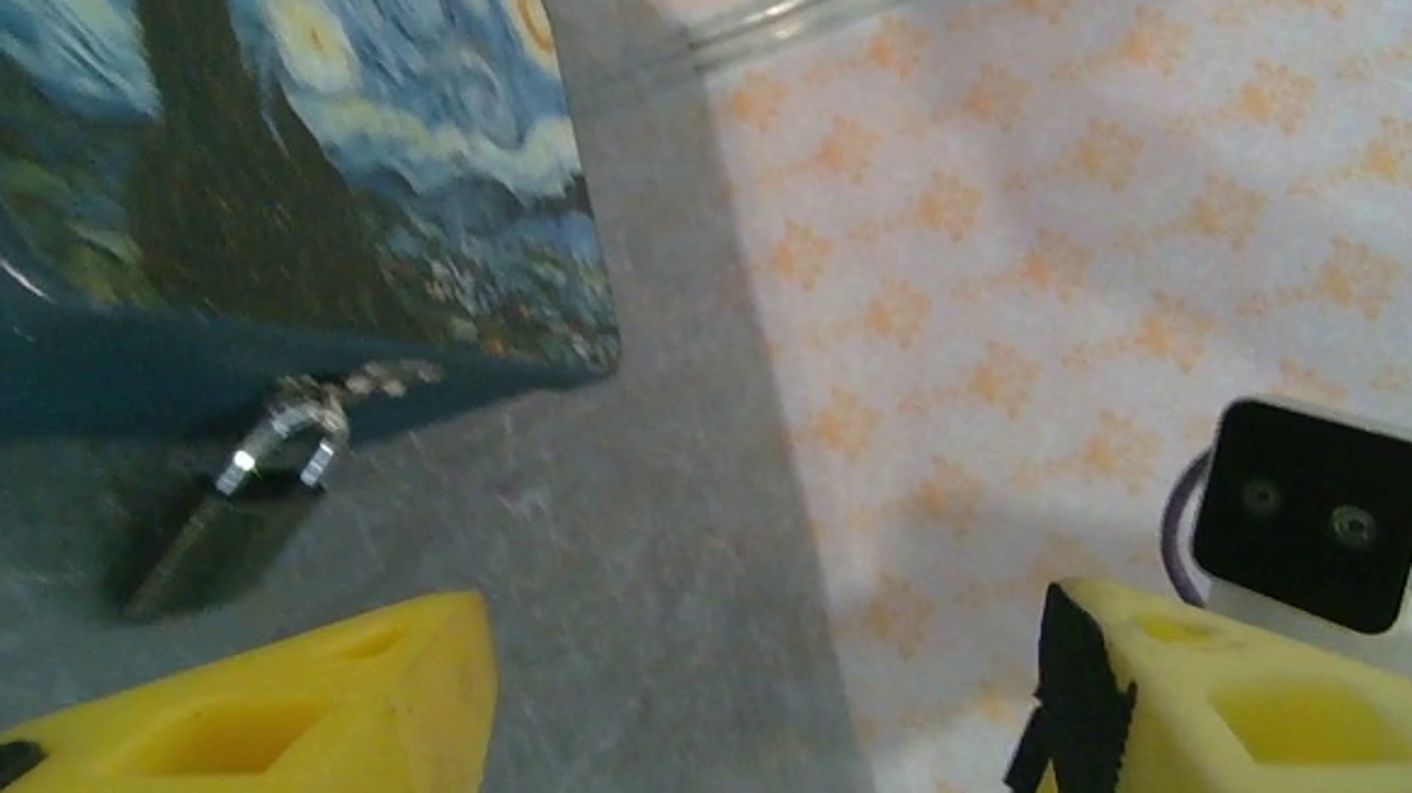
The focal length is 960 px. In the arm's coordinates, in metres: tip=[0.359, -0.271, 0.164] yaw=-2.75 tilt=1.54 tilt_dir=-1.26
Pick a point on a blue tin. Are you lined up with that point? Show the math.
Blue tin: pixel (268, 59)
Spot straight below the gripper: below the picture
Offset right in the picture ≈ -0.057 m
Offset up in the picture ≈ 0.096 m
Picture right, in the arm's axes = (cos(yaw), sin(yaw)) = (cos(-2.75), sin(-2.75)) = (-0.924, -0.382)
Picture up, in the arm's axes = (-sin(yaw), cos(yaw)) = (0.382, -0.924)
Move = offset right × picture right + offset up × picture up = -0.057 × (-0.924, -0.382) + 0.096 × (0.382, -0.924) = (0.089, -0.067) m
Target = tip + move = (0.359, -0.271) + (0.089, -0.067) = (0.448, -0.338) m
Distance to move = √(0.089² + (-0.067)²) = 0.111 m
Lined up (within 0.02 m)? 0.111 ≥ 0.02, so no
